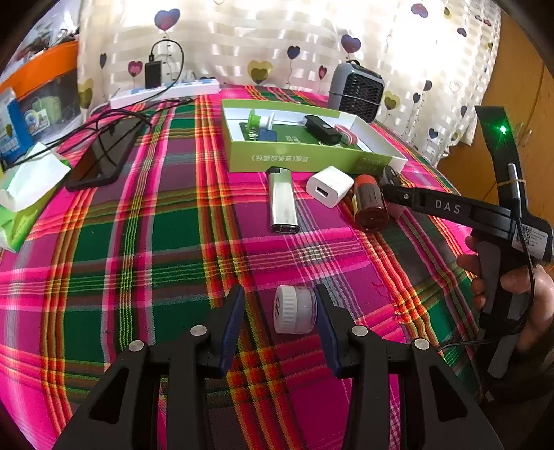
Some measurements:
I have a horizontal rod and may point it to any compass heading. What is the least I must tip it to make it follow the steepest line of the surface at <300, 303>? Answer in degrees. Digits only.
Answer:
11
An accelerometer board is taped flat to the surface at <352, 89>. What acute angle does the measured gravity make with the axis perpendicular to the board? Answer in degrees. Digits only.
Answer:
83
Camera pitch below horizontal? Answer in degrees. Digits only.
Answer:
47
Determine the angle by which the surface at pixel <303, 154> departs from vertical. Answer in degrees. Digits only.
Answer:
0
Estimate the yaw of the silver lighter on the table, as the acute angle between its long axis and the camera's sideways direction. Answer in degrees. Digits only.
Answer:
85
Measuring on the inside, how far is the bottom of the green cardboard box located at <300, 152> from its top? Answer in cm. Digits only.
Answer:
3.3
